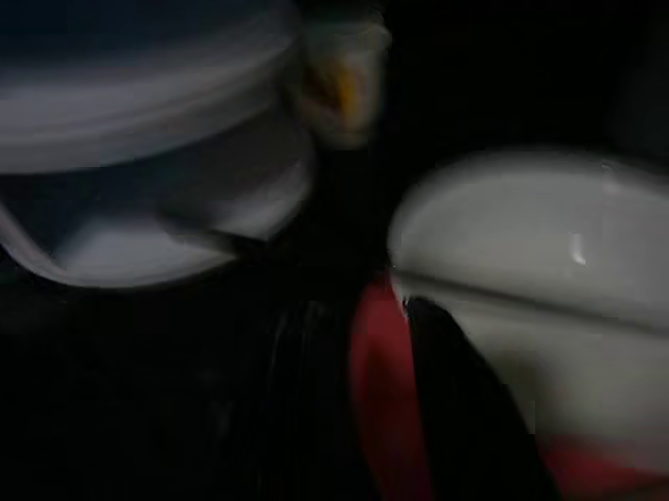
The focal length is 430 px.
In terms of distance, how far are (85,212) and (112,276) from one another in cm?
5.9

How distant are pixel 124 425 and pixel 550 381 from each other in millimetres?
204

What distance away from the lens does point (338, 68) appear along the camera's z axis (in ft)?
1.028

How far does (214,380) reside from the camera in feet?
0.725

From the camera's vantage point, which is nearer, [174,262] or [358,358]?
[358,358]

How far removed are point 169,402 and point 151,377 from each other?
21 millimetres

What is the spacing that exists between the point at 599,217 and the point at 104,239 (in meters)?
0.304

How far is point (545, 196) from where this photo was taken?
0.234 meters

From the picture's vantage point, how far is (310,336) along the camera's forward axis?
0.088 metres

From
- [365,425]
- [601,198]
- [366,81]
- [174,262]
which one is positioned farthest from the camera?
[366,81]

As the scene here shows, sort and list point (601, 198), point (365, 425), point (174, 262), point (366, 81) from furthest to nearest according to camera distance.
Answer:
point (366, 81) > point (174, 262) > point (601, 198) > point (365, 425)

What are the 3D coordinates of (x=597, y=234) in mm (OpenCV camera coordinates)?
(135, -6, 221)

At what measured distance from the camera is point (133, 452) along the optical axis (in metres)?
0.196

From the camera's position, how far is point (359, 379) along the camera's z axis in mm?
195

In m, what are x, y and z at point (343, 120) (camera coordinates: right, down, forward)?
(0.002, -0.101, 0.338)

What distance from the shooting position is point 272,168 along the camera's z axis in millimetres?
323

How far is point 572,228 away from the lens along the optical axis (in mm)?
228

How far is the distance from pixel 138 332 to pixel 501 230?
218 mm

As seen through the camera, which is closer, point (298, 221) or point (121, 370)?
point (121, 370)

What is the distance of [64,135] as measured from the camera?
196 mm

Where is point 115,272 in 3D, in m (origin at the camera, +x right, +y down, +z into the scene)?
(-0.144, 0.017, 0.266)

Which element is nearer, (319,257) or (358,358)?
(358,358)

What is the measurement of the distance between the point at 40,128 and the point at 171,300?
118 mm
